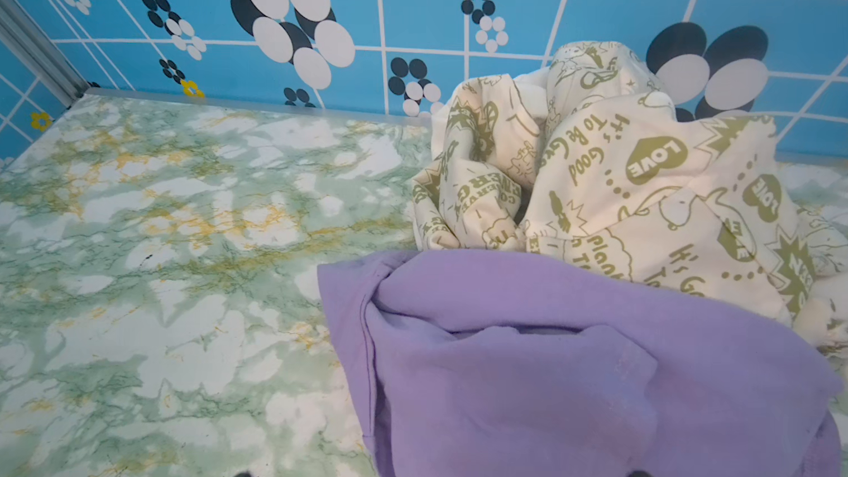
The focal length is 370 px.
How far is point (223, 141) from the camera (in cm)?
52.7
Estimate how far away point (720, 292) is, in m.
0.216
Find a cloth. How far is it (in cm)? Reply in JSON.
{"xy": [568, 387], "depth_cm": 17.9}
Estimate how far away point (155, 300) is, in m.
0.403
